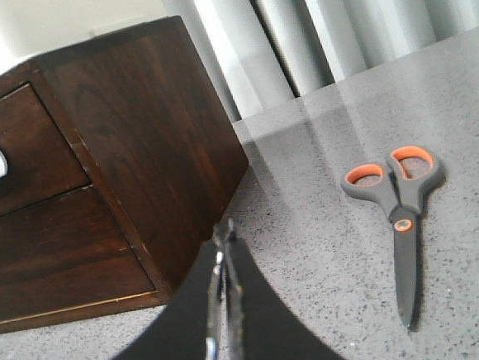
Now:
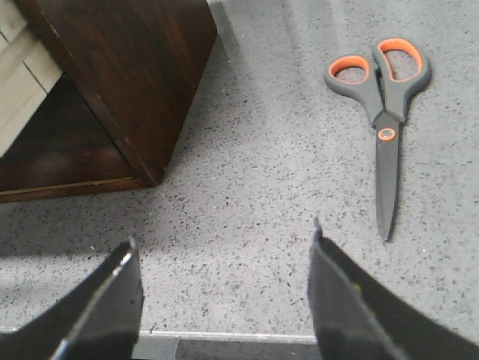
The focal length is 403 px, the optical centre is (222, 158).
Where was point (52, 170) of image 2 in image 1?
[79, 285]
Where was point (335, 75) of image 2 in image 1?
[353, 183]
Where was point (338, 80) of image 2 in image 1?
[354, 185]
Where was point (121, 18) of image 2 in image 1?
[149, 140]
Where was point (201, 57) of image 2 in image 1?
[228, 181]
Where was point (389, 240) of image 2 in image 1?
[414, 329]
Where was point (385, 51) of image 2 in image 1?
[399, 159]
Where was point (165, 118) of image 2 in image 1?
[189, 231]
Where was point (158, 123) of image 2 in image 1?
[181, 234]
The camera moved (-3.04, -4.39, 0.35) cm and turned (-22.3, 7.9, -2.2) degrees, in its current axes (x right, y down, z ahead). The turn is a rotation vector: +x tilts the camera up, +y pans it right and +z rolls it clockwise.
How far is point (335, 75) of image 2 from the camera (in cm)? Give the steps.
Same point in image 1: (353, 183)
Lens distortion: small
Without the rotation = (353, 183) rotated by (22.3, -7.9, 2.2) degrees = (300, 27)
Shift in y = 27 - 75 = -48 px
Pixels from centre = 27 - 158 = -131 px
Depth = (focal length · move down - pixels from centre · move ahead) / shift = (403 · (-4.39) - (-131) · 0.35) / (-48) = (-1769.17 - (-45.85)) / (-48) = -1723.32 / (-48) = 35.9 cm
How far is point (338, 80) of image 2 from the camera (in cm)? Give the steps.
Same point in image 1: (354, 185)
Lens distortion: small
Without the rotation = (354, 185) rotated by (22.3, -7.9, 2.2) degrees = (301, 29)
Shift in y = 29 - 80 = -51 px
Pixels from centre = 29 - 158 = -129 px
Depth = (focal length · move down - pixels from centre · move ahead) / shift = (403 · (-4.39) - (-129) · 0.35) / (-51) = (-1769.17 - (-45.15)) / (-51) = -1724.02 / (-51) = 33.8 cm
